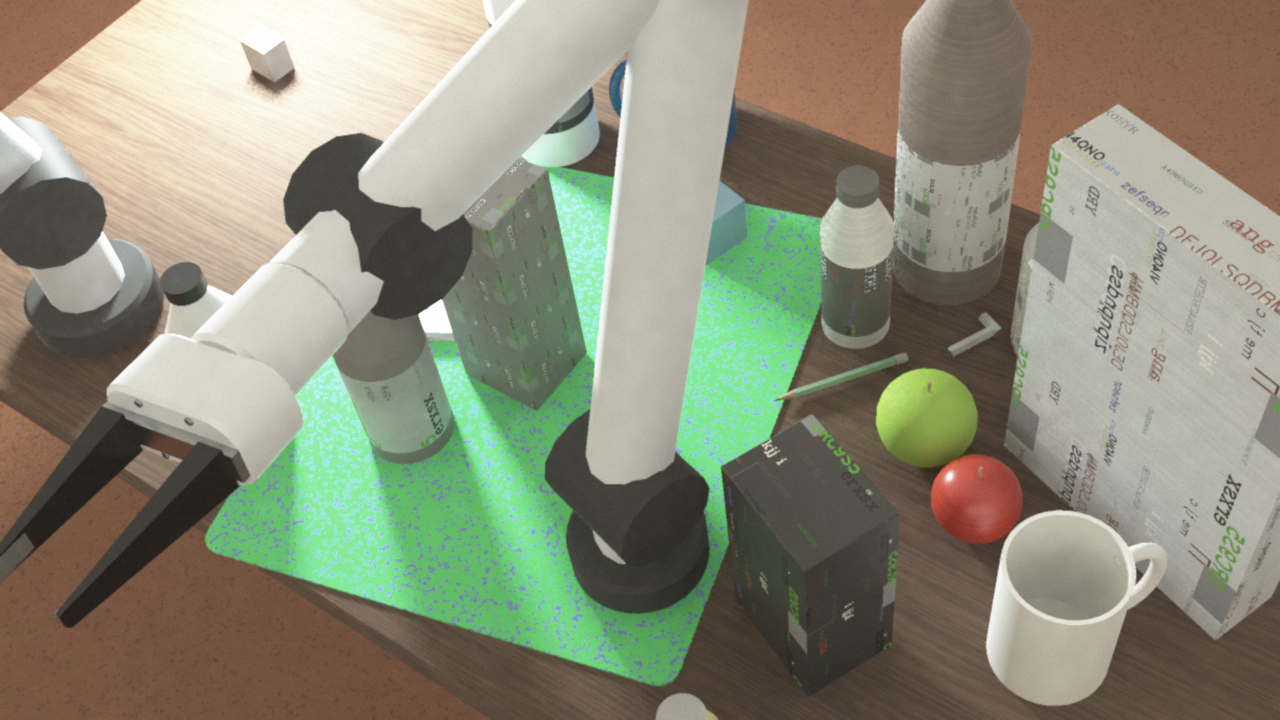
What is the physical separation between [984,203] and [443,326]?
1.434 ft

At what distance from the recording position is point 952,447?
41.13 inches

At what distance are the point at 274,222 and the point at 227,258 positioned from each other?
5.3 centimetres

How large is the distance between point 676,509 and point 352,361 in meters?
0.26

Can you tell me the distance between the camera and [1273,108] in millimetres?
2129

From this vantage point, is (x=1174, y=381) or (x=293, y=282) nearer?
(x=293, y=282)

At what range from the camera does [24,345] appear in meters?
1.25

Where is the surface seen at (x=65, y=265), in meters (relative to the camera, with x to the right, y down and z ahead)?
(-0.458, -0.075, 1.179)

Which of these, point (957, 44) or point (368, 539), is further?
point (368, 539)

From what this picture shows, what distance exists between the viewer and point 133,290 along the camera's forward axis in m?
1.23

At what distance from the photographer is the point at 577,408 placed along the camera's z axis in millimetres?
1149

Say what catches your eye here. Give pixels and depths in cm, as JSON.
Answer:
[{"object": "hex key", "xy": [976, 337], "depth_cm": 114.3}, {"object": "box", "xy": [1157, 362], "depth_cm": 87.1}]

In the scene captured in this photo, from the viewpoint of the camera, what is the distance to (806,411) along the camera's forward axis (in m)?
1.13

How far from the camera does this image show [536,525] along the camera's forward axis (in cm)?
108.7

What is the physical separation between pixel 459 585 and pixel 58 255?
0.41m

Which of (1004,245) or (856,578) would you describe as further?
(1004,245)

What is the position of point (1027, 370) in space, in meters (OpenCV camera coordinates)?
(0.263, 0.007, 1.004)

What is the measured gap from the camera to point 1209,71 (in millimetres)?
2189
